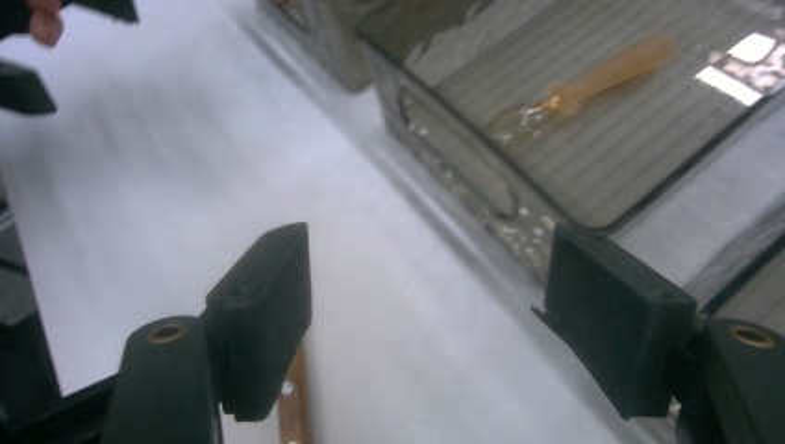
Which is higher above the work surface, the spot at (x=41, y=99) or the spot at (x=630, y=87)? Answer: spot at (x=41, y=99)
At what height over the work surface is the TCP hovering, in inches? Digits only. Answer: 4.1
